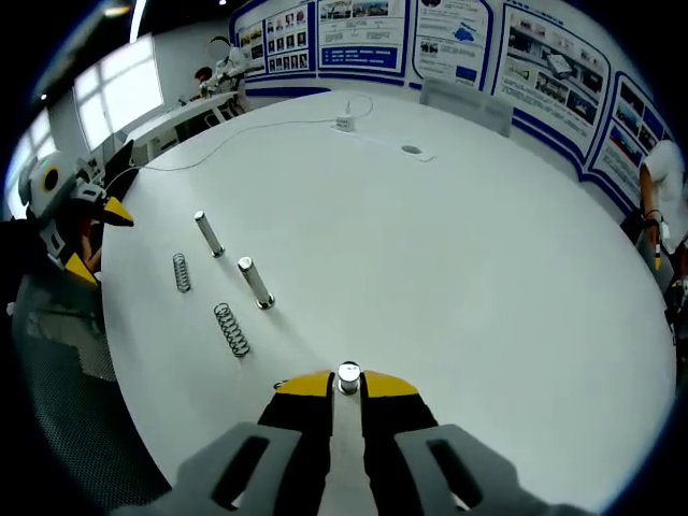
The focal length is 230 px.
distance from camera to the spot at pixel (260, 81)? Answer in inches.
102.7
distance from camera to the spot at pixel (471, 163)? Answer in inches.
15.6
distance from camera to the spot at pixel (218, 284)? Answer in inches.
8.2
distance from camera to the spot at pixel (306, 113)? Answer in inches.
22.9
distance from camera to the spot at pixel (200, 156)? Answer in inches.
16.7
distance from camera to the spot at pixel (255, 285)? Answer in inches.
6.5
